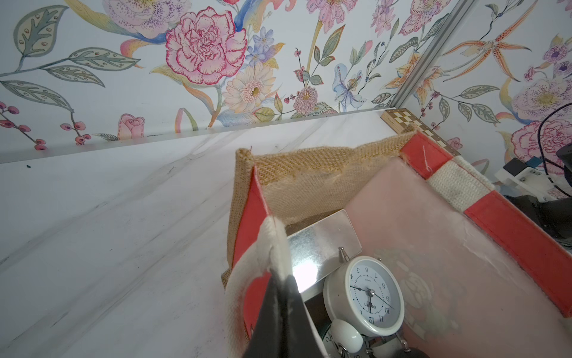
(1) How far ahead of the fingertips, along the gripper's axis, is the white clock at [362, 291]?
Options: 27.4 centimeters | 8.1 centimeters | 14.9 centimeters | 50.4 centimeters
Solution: 8.1 centimeters
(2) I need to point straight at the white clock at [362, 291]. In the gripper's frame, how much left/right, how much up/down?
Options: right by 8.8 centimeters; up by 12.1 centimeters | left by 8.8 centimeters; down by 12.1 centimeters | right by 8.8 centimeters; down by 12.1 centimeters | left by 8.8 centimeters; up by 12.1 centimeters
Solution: right by 8.8 centimeters; down by 12.1 centimeters
